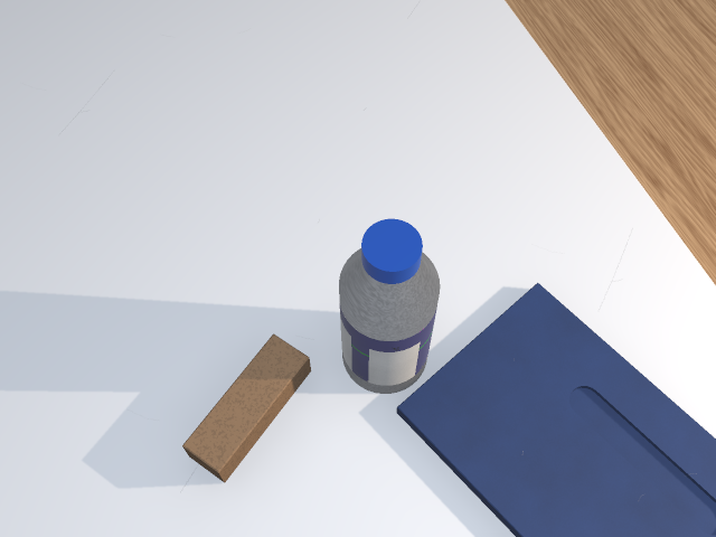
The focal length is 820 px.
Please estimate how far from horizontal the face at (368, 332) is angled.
89 deg
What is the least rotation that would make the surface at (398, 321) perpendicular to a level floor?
27 deg
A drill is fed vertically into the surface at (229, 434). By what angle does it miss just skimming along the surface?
90 deg
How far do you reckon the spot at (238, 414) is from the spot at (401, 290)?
0.135 m
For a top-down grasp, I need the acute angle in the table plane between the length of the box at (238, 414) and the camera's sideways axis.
55 deg
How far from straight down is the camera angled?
28 deg
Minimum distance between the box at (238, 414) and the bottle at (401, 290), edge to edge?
0.021 m
